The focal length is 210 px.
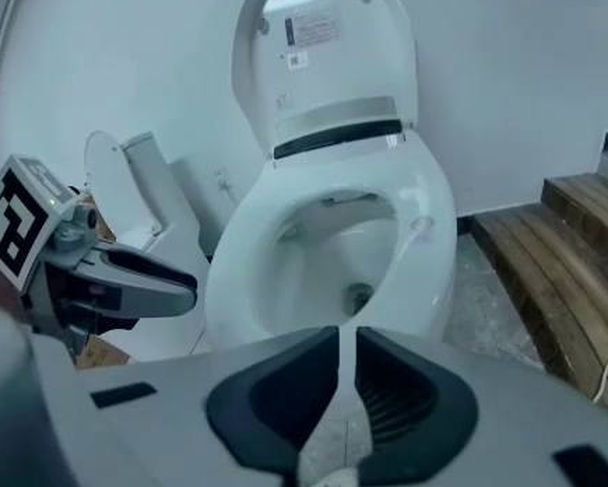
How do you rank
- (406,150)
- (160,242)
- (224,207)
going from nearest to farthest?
(406,150), (160,242), (224,207)

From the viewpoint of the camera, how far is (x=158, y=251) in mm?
675

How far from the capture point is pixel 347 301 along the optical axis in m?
0.521

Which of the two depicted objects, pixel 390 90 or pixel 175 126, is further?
pixel 175 126

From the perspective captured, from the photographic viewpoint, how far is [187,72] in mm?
559

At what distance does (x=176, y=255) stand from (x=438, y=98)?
1022mm

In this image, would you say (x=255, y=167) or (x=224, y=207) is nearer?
(x=255, y=167)

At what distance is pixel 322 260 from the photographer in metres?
0.529

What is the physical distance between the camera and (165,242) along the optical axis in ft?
2.305

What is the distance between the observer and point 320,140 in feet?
1.383

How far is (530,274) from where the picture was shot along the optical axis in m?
0.384

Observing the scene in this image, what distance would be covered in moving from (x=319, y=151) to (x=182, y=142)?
2.062ft

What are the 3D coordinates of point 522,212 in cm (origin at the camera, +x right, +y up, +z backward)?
(83.3, 10.7, -54.4)

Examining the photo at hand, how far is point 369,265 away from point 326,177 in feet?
0.806

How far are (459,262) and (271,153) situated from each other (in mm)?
710

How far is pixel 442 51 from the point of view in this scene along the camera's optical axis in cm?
37.0

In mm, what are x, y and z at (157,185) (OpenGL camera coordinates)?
(-525, 192, -677)

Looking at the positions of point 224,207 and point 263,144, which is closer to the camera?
point 263,144

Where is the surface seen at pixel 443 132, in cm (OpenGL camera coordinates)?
(43.3, 35.2, -51.7)

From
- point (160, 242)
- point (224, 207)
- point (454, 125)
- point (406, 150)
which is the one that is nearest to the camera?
point (406, 150)

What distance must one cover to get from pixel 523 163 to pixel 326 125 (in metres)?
0.746

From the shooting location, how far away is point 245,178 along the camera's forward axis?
778mm

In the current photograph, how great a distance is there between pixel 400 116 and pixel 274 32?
15.41 inches
